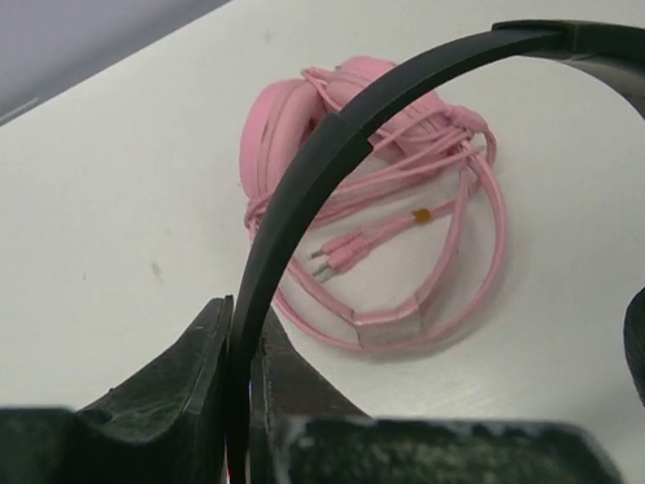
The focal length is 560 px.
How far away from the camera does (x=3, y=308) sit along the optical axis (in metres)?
0.508

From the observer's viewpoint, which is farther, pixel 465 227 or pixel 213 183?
pixel 213 183

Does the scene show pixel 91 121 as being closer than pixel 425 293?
No

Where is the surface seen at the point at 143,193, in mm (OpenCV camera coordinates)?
(-171, -46, 523)

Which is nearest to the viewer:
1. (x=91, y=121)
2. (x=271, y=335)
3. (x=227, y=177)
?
(x=271, y=335)

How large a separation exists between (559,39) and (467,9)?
0.452 meters

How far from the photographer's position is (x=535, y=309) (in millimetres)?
397

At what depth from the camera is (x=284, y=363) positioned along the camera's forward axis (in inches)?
3.85

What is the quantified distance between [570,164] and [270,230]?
384 millimetres

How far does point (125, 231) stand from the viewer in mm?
510

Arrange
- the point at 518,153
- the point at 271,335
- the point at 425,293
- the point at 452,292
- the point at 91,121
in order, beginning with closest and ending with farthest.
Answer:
1. the point at 271,335
2. the point at 425,293
3. the point at 452,292
4. the point at 518,153
5. the point at 91,121

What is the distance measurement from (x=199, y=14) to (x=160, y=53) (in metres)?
0.067

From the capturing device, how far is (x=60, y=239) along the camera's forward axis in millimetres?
526

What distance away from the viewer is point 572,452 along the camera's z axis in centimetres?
3.5

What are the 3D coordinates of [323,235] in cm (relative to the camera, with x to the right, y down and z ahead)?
(0.0, -0.5, 45.7)

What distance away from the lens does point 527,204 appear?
0.429 metres

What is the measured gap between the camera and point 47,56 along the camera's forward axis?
0.597m

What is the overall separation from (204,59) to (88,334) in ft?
0.987

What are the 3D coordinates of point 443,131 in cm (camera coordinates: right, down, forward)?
(8.0, -7.4, 38.9)

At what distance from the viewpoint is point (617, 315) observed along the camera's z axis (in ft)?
1.259

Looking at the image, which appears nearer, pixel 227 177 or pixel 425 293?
pixel 425 293

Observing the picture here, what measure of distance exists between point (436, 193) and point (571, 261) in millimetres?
105

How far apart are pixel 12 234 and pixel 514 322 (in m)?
0.474
